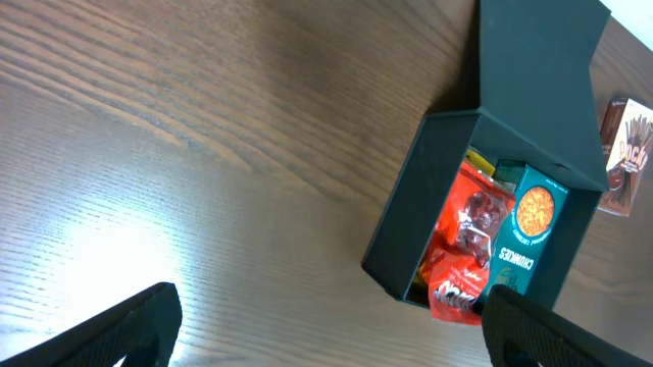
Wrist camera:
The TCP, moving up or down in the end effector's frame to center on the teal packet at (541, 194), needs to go 10.1 centimeters down.
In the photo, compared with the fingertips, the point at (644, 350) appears lower.
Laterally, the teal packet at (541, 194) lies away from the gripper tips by 23.9 centimeters right.
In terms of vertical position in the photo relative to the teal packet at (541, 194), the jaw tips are further down.
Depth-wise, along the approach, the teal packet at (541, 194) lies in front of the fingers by 25.8 centimeters.
